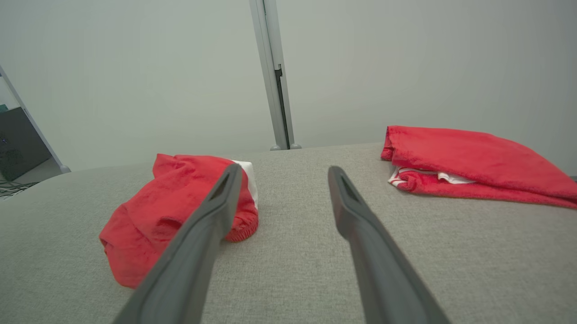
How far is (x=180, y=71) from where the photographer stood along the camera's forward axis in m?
0.679

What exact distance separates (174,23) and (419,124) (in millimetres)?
779

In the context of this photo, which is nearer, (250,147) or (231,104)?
(231,104)

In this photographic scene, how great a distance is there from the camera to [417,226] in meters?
0.232

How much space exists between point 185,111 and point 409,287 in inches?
31.83

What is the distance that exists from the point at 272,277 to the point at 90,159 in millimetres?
1081

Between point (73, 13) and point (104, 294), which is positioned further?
point (73, 13)

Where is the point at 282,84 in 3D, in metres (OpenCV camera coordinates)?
(-0.013, -0.227, 0.666)

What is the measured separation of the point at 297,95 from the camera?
26.53 inches

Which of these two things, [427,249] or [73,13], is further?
[73,13]

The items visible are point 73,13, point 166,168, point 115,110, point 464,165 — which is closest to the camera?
point 166,168

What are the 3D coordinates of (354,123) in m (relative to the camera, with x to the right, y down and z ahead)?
(0.215, -0.112, 0.691)

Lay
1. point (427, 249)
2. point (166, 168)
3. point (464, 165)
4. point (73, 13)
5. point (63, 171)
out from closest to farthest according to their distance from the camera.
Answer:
point (427, 249)
point (166, 168)
point (464, 165)
point (73, 13)
point (63, 171)

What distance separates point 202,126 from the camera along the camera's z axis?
763 millimetres

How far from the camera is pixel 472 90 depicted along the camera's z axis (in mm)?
594

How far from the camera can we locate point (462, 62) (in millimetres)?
565

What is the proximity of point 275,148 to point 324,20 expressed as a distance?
0.407 m

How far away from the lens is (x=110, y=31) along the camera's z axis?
2.113 ft

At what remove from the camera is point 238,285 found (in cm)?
20.1

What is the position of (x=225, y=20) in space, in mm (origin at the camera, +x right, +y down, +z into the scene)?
(-168, -382, 596)

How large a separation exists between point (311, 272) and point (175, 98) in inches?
28.39

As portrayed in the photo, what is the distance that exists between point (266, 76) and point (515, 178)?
1.944 ft

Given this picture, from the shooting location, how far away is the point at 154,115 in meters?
0.766
